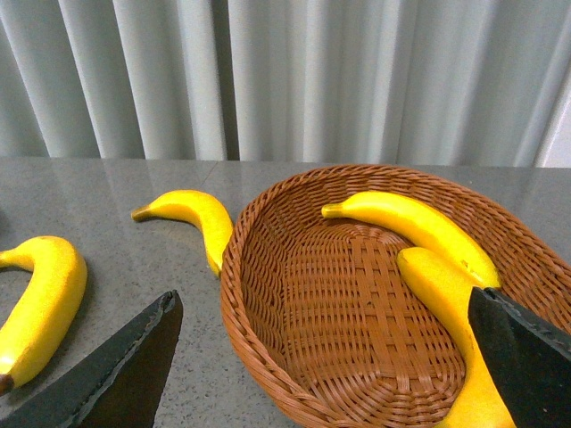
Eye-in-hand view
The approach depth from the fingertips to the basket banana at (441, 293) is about 131 mm.
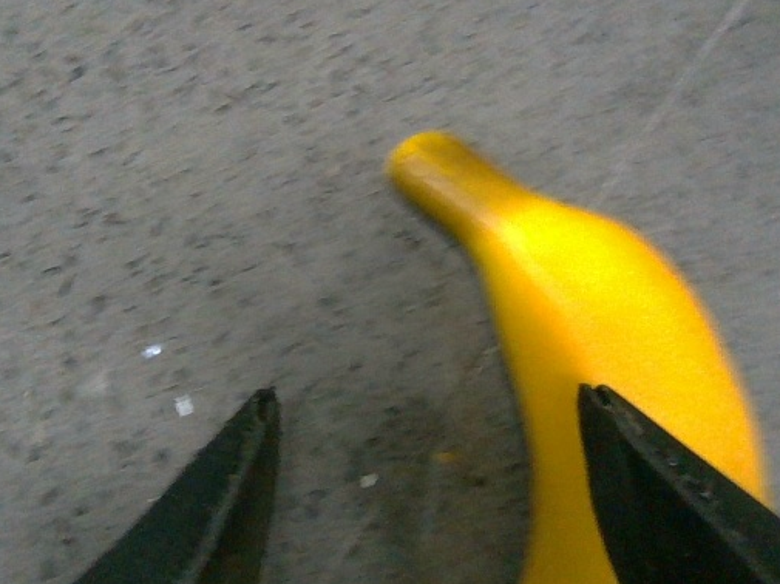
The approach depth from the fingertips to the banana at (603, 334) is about 15 mm.
